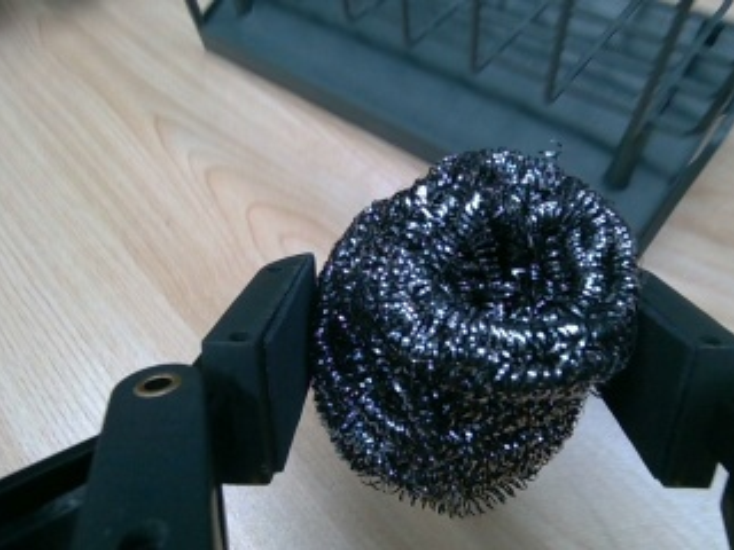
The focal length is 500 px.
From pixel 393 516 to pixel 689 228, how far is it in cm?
14.3

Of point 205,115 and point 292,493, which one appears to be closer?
point 292,493

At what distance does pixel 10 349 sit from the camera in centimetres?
18.4

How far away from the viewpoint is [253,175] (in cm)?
21.1

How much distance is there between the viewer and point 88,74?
0.261 meters

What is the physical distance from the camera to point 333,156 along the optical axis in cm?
21.1

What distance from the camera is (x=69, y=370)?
0.579ft

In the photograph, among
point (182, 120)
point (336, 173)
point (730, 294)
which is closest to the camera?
point (730, 294)

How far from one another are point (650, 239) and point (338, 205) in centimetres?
11.4

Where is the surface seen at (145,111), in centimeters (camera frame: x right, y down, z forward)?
(-10.2, -7.7, 24.1)

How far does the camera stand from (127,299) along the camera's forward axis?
7.41 inches

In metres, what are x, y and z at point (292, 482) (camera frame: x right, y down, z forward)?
(-0.021, 0.060, 0.147)

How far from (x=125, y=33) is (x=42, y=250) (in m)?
0.140

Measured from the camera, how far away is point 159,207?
20.9 cm

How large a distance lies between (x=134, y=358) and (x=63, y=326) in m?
0.032

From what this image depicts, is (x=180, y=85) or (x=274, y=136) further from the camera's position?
(x=180, y=85)

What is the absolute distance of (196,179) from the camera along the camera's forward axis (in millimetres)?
214
